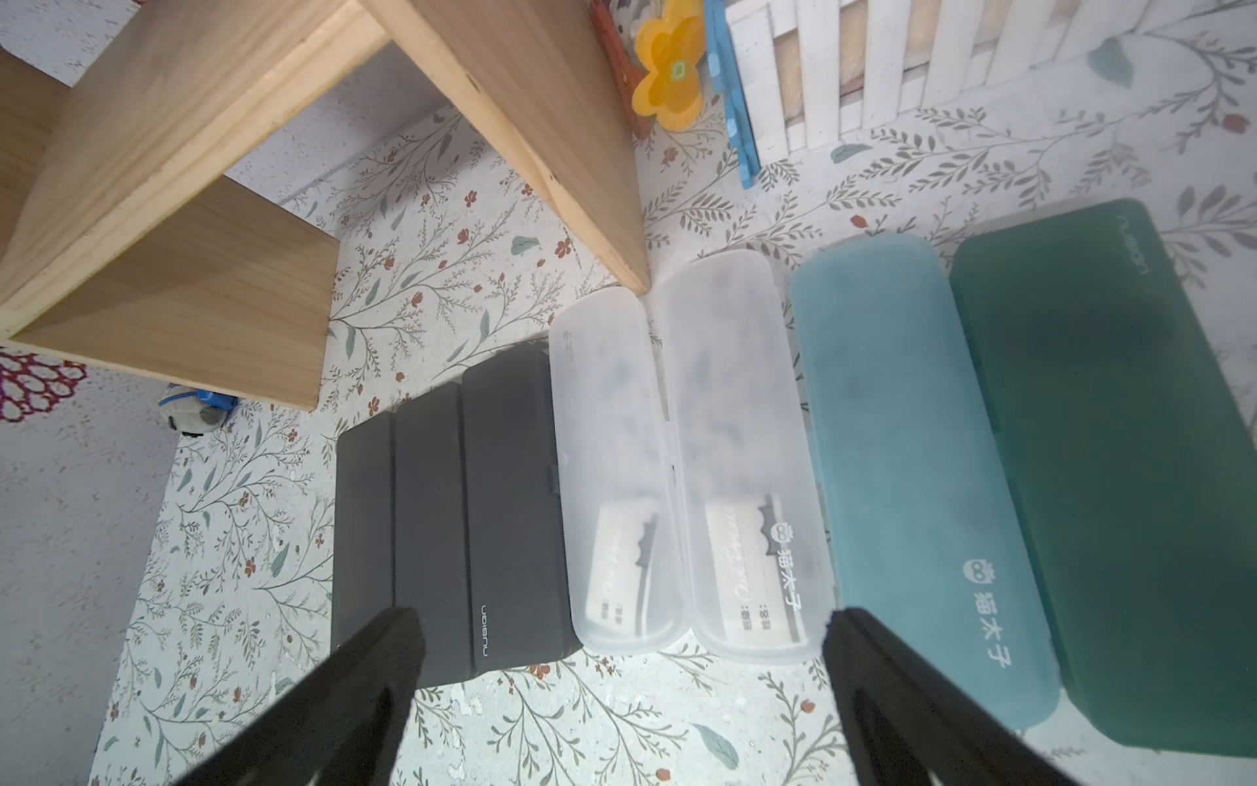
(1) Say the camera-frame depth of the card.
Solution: ~24.4 centimeters.
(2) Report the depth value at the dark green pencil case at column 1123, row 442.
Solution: ~17.8 centimeters.
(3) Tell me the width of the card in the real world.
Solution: ~4.1 centimeters.
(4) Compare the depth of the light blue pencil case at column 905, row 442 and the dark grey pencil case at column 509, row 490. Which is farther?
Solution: The dark grey pencil case.
